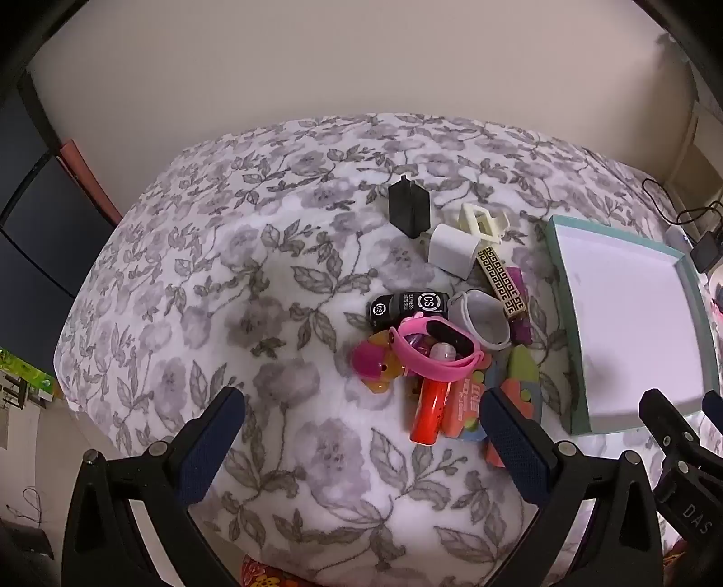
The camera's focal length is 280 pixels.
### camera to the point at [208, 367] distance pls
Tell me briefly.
From where the picture was taken, the point at [208, 367] is about 25.5 cm away.

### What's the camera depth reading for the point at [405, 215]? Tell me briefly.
The point at [405, 215] has a depth from the camera of 27.1 cm.

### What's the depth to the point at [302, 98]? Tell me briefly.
The point at [302, 98] appears at a camera distance of 46.7 cm.

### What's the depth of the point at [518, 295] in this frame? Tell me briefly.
The range from the camera to the point at [518, 295] is 21.5 cm.

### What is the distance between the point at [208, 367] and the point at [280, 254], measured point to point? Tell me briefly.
As the crow flies, the point at [208, 367] to the point at [280, 254] is 15.2 cm.

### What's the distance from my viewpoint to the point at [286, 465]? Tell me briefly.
Seen from the camera, the point at [286, 465] lies at a depth of 20.1 cm.

